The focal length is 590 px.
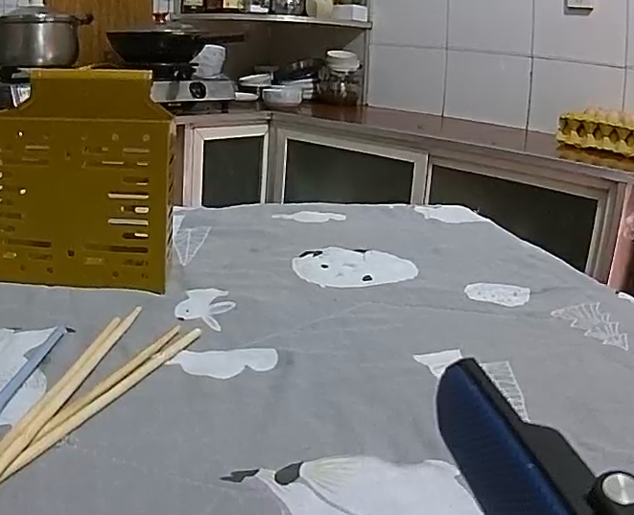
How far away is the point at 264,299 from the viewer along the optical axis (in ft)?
1.454

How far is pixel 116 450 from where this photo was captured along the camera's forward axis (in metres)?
0.258

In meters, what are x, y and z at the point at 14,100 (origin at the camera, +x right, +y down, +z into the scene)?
(-0.692, -0.360, 1.205)

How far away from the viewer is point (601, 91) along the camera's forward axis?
165.1cm

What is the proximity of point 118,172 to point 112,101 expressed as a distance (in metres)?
0.092

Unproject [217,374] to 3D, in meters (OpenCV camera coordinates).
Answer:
(-0.056, 0.068, 0.336)

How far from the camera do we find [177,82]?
1.586m

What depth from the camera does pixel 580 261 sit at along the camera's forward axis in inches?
50.98

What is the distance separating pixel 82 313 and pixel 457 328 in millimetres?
266

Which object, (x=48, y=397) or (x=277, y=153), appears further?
(x=277, y=153)

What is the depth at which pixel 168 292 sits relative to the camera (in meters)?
0.439

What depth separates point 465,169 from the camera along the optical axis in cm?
140.2

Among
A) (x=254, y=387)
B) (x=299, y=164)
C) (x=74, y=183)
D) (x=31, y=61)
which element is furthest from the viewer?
(x=299, y=164)

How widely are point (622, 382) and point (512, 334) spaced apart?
9.4cm

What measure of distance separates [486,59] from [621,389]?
1746 millimetres

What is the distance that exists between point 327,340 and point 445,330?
3.56 inches

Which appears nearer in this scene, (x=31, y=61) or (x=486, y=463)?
(x=486, y=463)

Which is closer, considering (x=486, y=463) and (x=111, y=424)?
(x=486, y=463)

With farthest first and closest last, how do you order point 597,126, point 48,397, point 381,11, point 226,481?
point 381,11
point 597,126
point 48,397
point 226,481

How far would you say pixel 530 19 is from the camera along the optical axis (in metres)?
1.740

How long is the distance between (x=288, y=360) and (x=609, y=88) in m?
1.677

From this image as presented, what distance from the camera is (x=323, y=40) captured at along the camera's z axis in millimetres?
2226

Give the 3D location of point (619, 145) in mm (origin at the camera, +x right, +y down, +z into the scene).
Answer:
(810, -263, 1396)
